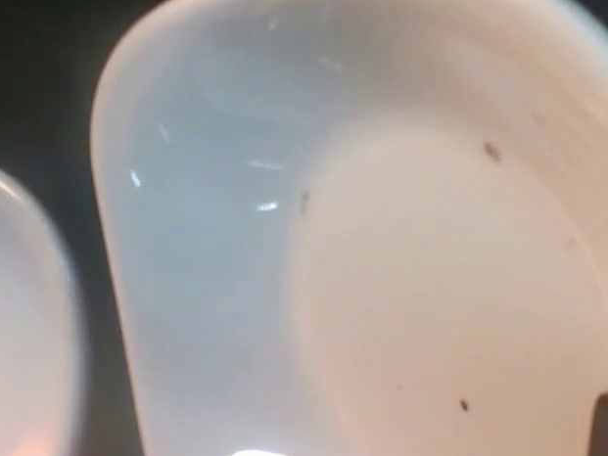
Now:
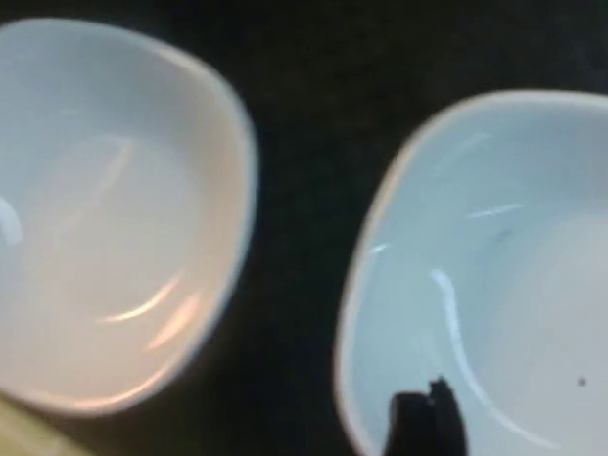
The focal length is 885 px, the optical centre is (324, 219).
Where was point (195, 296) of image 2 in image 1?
[45, 448]
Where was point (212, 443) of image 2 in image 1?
out of view
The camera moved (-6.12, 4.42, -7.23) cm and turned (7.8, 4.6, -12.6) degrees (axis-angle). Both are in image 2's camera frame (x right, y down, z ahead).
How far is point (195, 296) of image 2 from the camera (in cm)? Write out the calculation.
In image 1: (45, 448)
Lens distortion: small
With the camera's turn undone = (45, 448) rotated by (-7.8, -4.6, 12.6) degrees = (-110, 510)
Shift in x = -110 - 195 = -305 px
Pixels from centre = -110 - 324 = -434 px
Depth = (focal length * move right - pixels from centre * move ahead) / shift = (885 * (-6.12) - (-434) * (-7.23)) / (-305) = (-5416.2 - 3137.82) / (-305) = -8554.02 / (-305) = 28.0 cm
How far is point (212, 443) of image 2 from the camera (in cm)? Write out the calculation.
In image 1: out of view, so can't triangulate
Depth ≈ 28.7 cm
